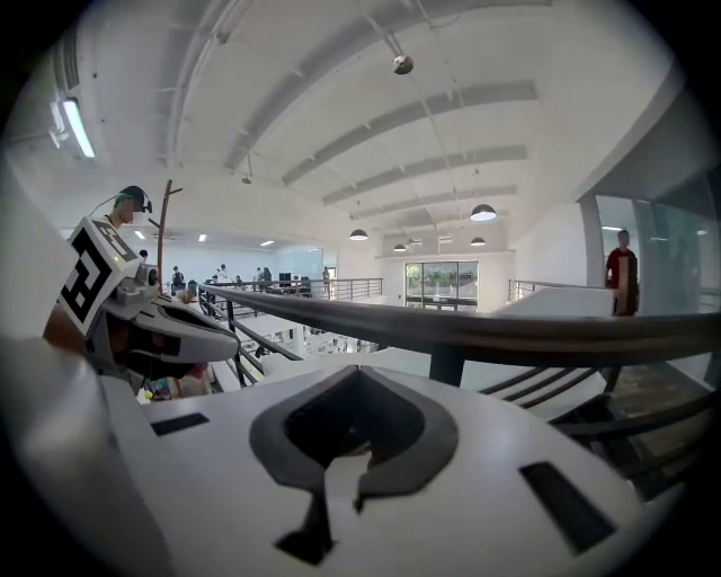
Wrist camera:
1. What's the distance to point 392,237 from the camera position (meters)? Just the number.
6.76
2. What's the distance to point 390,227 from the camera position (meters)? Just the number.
6.35
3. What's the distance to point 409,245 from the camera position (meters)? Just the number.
6.33
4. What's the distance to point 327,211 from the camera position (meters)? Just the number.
5.23
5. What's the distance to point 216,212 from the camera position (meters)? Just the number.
2.91
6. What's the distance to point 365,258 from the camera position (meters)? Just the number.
6.54
